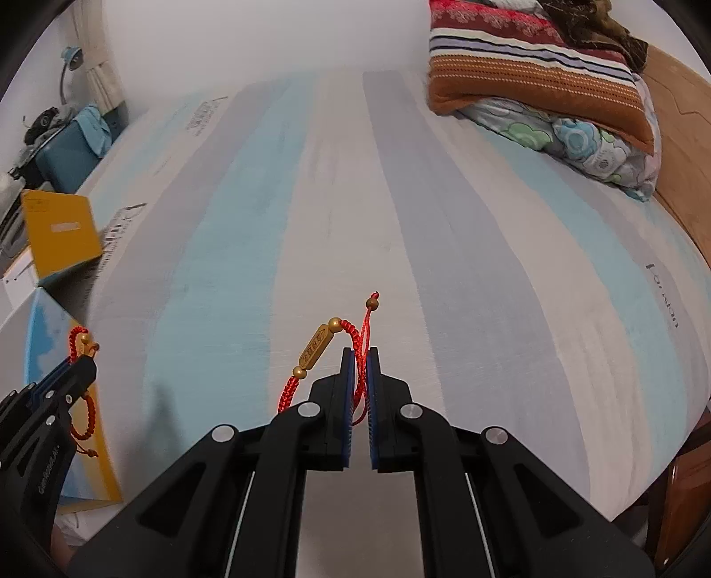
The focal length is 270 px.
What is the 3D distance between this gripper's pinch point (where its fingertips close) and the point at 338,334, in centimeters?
12.4

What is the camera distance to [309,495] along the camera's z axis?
17.0 cm

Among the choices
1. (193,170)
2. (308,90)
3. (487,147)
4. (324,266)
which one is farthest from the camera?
(308,90)

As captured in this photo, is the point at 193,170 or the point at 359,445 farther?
the point at 193,170

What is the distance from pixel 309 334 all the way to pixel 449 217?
24.7cm

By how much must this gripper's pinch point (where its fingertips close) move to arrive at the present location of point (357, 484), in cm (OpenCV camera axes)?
(-0.6, 11.7, 4.8)

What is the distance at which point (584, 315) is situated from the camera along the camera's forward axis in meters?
0.267

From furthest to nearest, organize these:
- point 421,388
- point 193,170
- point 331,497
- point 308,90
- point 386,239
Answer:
point 308,90, point 193,170, point 386,239, point 421,388, point 331,497

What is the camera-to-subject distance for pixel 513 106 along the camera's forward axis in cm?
51.9

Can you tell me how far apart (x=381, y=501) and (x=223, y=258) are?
1.032ft

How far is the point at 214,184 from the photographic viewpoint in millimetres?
421

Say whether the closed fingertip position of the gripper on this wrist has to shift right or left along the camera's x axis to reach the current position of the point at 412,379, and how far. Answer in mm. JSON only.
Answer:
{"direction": "right", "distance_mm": 42}

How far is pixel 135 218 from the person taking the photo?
1.242ft

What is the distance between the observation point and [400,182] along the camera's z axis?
1.356ft

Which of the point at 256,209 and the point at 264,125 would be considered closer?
the point at 256,209

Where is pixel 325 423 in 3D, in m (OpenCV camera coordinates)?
(-0.011, 0.038, 0.072)

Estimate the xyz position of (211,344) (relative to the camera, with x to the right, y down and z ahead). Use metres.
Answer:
(-0.153, 0.055, 0.242)

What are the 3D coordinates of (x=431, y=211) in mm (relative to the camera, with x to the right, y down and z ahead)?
(95, -110, 366)

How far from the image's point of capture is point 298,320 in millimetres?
261

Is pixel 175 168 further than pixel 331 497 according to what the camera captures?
Yes

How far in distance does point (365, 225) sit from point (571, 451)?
1.179 ft

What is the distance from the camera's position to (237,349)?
0.790 feet

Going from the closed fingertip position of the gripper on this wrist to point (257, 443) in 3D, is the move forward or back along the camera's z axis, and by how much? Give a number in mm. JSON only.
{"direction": "back", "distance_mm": 66}

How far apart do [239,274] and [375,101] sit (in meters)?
0.647

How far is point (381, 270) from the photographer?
0.299 metres

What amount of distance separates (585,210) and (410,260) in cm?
43.7

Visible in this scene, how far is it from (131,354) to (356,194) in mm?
373
